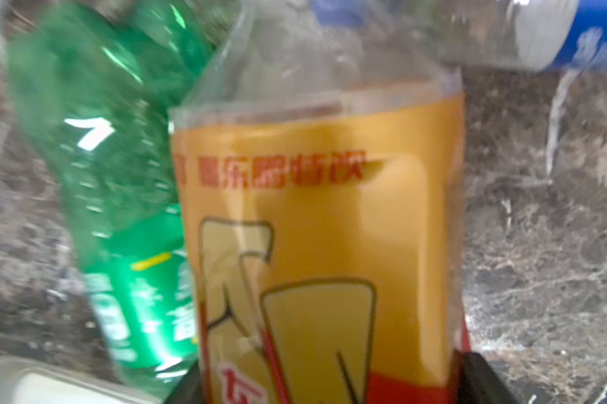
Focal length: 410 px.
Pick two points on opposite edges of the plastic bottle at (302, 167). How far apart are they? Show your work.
Actual span ≈ 4.7 cm
Edges: (176, 170), (462, 165)
Span in pixels = sqrt((462 - 176)^2 + (170 - 165)^2) = 286 px
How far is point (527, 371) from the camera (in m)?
0.18
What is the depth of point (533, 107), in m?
0.16
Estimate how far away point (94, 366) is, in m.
0.19
